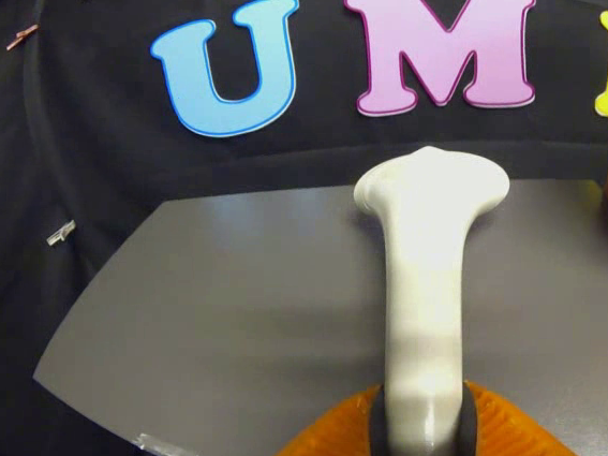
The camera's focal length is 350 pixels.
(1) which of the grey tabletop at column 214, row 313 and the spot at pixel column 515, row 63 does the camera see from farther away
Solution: the spot at pixel column 515, row 63
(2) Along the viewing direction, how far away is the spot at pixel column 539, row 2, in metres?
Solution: 0.418 m
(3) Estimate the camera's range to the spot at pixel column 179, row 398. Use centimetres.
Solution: 19.2 cm
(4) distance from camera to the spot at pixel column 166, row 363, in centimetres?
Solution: 22.1 cm
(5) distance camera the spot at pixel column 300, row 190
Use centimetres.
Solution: 37.8 cm
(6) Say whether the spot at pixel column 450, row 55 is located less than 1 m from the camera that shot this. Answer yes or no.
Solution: yes
